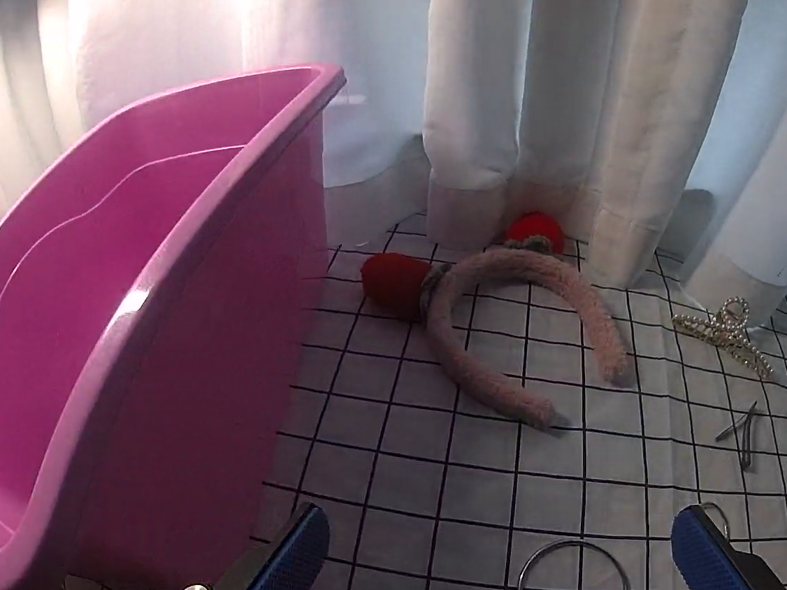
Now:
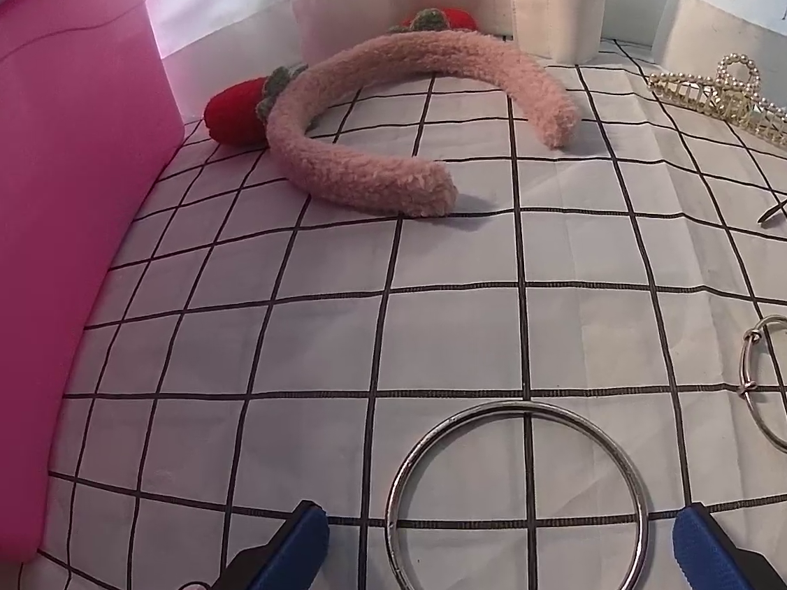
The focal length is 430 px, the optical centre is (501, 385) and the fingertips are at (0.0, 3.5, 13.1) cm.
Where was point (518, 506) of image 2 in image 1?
[575, 585]
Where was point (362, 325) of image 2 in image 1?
[502, 489]
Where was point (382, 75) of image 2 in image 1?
[495, 277]
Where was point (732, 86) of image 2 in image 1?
[726, 329]
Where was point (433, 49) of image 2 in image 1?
[536, 268]
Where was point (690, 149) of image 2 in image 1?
[686, 380]
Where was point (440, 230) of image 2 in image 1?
[543, 435]
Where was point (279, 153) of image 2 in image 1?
[443, 352]
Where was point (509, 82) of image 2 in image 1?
[585, 317]
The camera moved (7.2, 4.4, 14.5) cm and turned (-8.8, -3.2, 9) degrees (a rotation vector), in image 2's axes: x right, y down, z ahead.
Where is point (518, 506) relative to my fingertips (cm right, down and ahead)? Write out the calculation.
Same point in image 1: (575, 585)
Lens distortion: too large to triangulate
Estimated depth ~ 11.6 cm
Right of the camera = (x - centre x) * depth / focal length = (518 - 501) * 11.6 / 430 = 0.5 cm
Down from the camera = (y - centre y) * depth / focal length = (506 - 385) * 11.6 / 430 = 3.3 cm
From the fingertips = (right, down, depth) - fingertips = (0.5, 3.3, 11.6) - (0.0, 3.5, 13.1) = (0.5, -0.2, -1.5) cm
If I closed now, would that point be between the fingertips? yes
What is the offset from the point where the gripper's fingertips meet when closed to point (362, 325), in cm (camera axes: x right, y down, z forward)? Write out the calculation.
Same point in image 1: (502, 489)
Lens distortion: small
With the camera's turn undone = (502, 489) rotated by (8.8, 3.2, -9) degrees = (536, 418)
Disparity in x = 536 - 362 = 174 px
Pixels from centre = 536 - 501 = 35 px
Depth = (focal length * move right - pixels from centre * move ahead) / disparity = (430 * 7.2 - 35 * 14.5) / 174 = (3096 - 507.5) / 174 = 2588.5 / 174 = 14.9 cm
Right of the camera ~ -5.0 cm
Down from the camera ~ -2.2 cm
From the fingertips = (right, down, depth) - fingertips = (-5.0, -2.2, 14.9) - (0.0, 3.5, 13.1) = (-5.0, -5.7, 1.8) cm
If I closed now, would that point be between the fingertips? no
